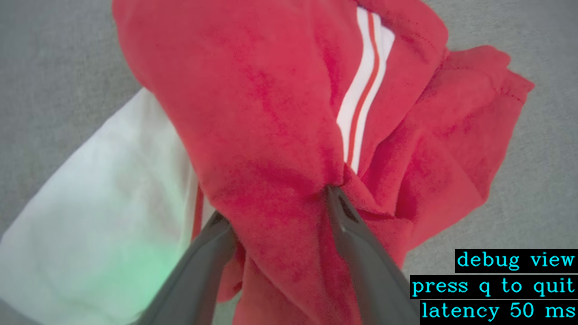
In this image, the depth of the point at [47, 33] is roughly 6 inches.
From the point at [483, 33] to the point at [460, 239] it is 8 inches.
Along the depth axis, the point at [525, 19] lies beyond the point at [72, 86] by 3 inches.
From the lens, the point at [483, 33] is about 8 inches away.
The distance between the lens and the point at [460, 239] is 6 inches.
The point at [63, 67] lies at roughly 6 inches from the camera.
